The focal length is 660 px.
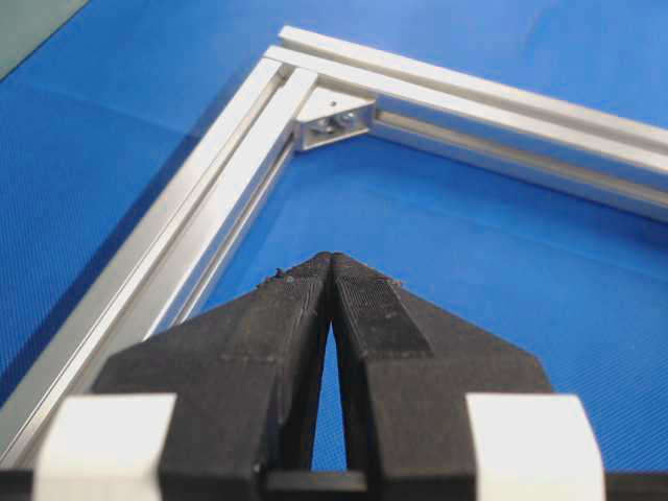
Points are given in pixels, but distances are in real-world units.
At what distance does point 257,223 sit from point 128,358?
0.666ft

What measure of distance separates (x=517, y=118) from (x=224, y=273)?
146 mm

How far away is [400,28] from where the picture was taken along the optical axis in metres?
0.377

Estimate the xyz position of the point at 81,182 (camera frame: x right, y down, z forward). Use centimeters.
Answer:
(-10.4, -2.8, 28.7)

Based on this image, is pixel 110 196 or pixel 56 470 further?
pixel 110 196

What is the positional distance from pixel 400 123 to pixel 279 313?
22.3cm

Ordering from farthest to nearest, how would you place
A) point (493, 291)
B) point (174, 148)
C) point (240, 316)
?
point (174, 148) → point (493, 291) → point (240, 316)

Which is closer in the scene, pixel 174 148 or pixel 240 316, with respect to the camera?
pixel 240 316

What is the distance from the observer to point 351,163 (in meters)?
0.306

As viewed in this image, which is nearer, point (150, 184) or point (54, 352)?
point (54, 352)

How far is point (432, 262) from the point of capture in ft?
0.899

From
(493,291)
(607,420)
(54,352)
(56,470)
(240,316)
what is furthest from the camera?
(493,291)

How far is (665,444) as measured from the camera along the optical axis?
0.232m

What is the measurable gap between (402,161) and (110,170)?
13.2 cm

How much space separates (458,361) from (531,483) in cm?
1.7

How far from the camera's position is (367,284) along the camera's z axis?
0.397 feet

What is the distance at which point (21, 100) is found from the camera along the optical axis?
1.040 ft

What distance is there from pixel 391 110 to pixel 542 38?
0.437 feet

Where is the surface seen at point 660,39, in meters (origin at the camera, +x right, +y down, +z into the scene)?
(0.200, -0.123, 0.390)

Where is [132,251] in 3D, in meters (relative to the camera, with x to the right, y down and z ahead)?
(-0.066, 0.002, 0.230)

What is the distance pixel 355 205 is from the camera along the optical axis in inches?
11.44

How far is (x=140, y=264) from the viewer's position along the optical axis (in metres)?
0.228

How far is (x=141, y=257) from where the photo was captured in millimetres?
229
